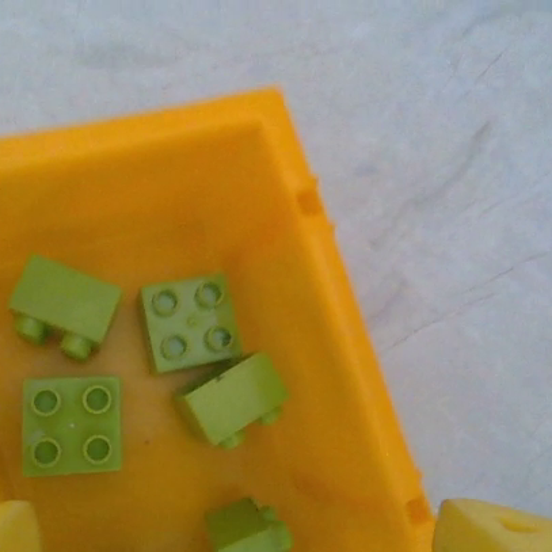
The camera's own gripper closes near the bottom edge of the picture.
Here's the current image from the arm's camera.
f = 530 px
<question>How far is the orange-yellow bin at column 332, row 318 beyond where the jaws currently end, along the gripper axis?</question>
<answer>Roughly 2.5 inches</answer>
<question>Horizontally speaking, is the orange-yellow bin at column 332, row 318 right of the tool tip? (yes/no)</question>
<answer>Yes</answer>
